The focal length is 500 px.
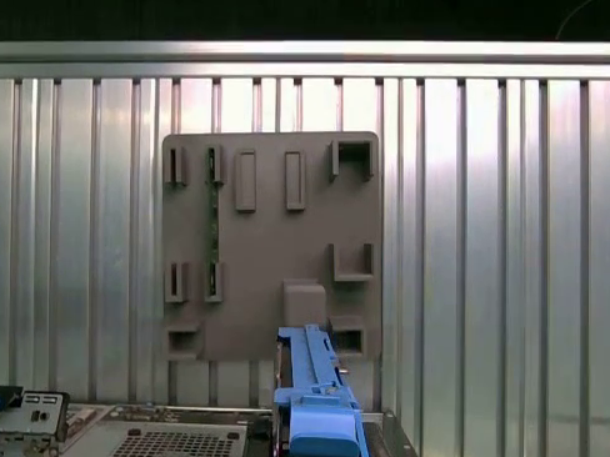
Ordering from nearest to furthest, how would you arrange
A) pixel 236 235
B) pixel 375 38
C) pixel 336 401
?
pixel 336 401
pixel 236 235
pixel 375 38

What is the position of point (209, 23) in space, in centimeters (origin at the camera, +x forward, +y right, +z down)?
(128.5, -25.1, -53.9)

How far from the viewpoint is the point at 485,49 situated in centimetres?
48.6

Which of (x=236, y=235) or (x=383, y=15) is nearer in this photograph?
(x=236, y=235)

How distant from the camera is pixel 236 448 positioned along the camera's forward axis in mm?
377

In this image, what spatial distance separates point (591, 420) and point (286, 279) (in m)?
0.327

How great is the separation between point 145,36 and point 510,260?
44.90 inches

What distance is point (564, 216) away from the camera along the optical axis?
487 millimetres

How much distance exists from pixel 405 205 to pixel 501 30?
1049 millimetres

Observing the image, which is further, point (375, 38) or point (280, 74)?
point (375, 38)

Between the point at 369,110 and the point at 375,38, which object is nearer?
the point at 369,110

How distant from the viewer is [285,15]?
1.290 m

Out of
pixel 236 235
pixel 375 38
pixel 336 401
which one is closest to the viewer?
pixel 336 401

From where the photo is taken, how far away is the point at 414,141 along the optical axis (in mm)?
484

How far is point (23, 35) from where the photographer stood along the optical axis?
127.4 centimetres

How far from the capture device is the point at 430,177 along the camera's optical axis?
1.588ft

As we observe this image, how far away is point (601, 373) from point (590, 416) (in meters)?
0.043

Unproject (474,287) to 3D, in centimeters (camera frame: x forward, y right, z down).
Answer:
(48.4, 16.3, 5.7)

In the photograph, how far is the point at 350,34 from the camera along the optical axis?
4.249ft

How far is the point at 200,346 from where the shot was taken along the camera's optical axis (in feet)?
1.486

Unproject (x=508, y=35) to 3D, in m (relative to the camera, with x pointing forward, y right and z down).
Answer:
(1.309, 0.529, -0.505)

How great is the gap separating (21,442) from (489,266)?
0.425m

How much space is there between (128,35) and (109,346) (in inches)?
41.61
